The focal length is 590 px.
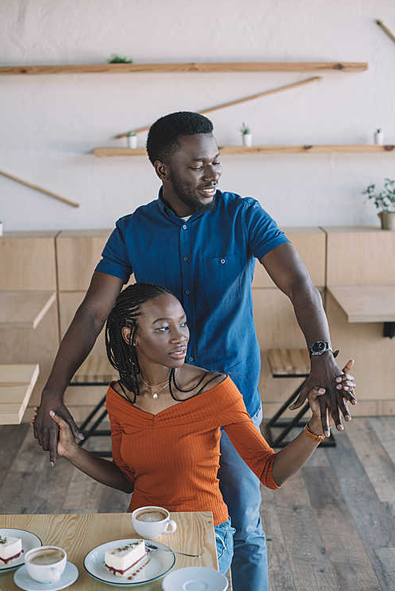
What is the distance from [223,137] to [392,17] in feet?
3.93

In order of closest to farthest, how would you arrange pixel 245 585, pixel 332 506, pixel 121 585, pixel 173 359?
pixel 121 585, pixel 173 359, pixel 245 585, pixel 332 506

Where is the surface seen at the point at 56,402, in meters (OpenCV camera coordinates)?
(-0.35, 0.26, 1.45)

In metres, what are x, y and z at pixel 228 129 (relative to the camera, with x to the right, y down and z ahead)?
(0.19, -1.01, 3.57)

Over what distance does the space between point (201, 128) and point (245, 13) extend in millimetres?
2085

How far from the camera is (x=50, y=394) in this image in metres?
1.46

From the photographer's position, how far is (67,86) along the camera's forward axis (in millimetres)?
3523

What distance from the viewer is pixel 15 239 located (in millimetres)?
3453

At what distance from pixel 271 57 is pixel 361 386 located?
6.78 feet

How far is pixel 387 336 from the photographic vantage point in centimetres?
357

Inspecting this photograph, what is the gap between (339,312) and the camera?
354 centimetres

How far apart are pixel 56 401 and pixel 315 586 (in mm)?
1316

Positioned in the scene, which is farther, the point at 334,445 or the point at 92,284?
the point at 334,445

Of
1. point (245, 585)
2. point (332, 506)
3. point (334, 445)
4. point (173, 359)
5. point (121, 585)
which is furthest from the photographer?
point (334, 445)

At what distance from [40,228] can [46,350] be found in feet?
2.51

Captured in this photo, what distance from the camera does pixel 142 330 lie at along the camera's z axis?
1.50 m

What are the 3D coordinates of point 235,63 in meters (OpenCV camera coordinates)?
(0.22, -1.33, 3.37)

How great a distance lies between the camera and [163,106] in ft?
11.6

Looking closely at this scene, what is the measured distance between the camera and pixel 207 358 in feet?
5.94

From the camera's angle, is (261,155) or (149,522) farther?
(261,155)

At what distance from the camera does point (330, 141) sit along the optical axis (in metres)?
3.60

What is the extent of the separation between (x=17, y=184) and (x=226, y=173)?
1.30 metres

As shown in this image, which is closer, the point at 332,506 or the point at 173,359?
the point at 173,359
